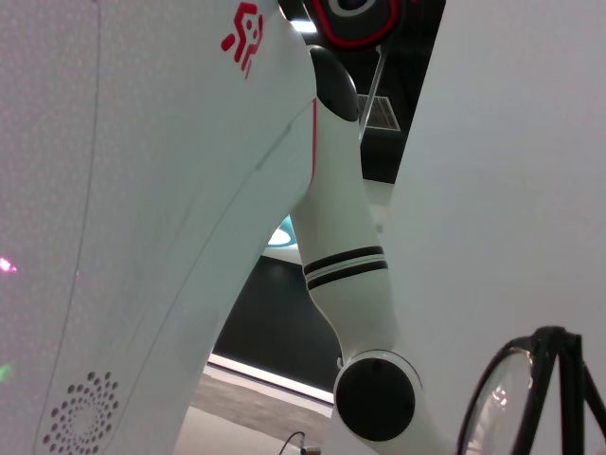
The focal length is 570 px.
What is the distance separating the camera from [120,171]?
0.208 m

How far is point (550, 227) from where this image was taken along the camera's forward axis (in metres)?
0.739

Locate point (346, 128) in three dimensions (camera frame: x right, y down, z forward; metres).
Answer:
(0.028, -0.078, 0.441)

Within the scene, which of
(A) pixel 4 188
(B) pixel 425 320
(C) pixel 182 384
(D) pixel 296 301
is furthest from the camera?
(D) pixel 296 301

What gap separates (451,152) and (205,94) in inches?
24.00

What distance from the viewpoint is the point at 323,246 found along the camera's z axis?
0.436 meters

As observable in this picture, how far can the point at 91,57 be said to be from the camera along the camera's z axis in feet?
0.606

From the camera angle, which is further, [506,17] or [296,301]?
[296,301]

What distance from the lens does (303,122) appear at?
35.3cm

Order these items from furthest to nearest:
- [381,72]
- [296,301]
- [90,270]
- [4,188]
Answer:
[296,301], [381,72], [90,270], [4,188]

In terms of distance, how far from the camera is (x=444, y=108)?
0.815 meters

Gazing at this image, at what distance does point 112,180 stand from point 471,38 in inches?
28.86

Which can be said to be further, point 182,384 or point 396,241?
point 396,241

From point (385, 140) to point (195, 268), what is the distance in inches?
97.20

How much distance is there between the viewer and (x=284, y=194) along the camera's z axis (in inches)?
14.05

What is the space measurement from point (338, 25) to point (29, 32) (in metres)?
0.165

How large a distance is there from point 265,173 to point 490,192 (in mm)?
521

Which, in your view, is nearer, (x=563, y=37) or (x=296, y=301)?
(x=563, y=37)

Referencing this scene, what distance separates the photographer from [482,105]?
80.0cm

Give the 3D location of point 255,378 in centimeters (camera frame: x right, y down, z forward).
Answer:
(-29.0, 79.2, 305.3)

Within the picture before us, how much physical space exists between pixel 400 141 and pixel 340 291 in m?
2.305

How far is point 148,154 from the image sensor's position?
0.219 meters

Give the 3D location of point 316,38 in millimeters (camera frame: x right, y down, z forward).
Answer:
(4, -102, 306)
